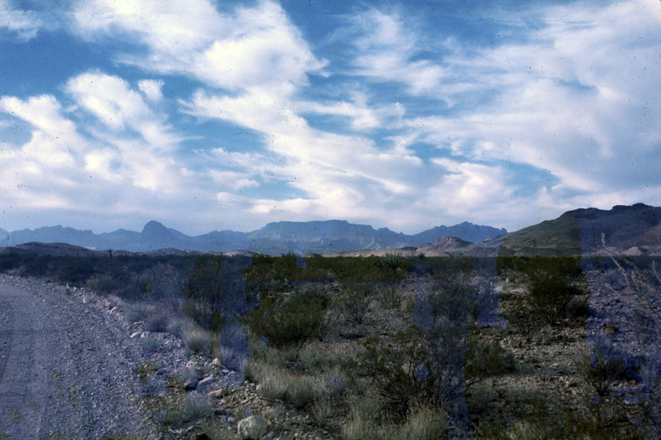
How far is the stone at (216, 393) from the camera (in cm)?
609.4
